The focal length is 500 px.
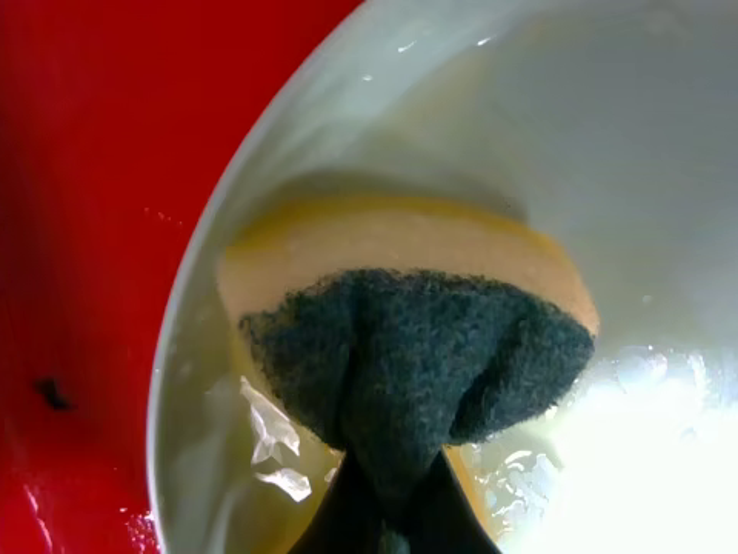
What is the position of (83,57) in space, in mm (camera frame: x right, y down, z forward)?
(-44, -34, 79)

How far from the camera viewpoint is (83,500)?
96 mm

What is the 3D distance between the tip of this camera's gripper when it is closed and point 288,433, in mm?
21

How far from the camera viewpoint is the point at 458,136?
0.09 metres

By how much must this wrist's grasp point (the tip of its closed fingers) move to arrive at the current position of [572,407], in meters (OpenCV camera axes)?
(0.039, -0.006, 0.010)

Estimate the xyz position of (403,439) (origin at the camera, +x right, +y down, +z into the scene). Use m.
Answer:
(0.005, 0.025, 0.075)

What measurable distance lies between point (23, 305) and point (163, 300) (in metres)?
0.02

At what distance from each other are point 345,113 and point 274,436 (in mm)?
61

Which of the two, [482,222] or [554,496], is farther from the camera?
[554,496]

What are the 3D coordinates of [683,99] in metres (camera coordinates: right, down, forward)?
(0.057, -0.032, 0.086)

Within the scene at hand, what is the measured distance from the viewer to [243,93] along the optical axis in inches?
3.21

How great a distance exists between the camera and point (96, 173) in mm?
83

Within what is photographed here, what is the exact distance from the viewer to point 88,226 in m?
0.09

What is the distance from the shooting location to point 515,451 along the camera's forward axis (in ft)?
0.35

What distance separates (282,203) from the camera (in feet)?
0.28

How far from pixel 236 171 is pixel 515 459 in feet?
0.27

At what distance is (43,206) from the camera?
0.08 m

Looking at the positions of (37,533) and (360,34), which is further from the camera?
(37,533)

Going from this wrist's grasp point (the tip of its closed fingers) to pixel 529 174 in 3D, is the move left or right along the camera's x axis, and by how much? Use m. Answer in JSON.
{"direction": "right", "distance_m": 0.024}

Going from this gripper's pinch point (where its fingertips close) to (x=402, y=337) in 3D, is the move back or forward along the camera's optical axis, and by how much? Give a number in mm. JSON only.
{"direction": "back", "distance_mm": 18}

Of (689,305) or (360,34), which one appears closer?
(360,34)

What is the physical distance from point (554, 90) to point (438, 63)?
2.1 centimetres

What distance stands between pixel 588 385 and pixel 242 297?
73 millimetres

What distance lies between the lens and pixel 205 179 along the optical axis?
8.4 cm

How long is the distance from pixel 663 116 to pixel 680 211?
0.02 meters
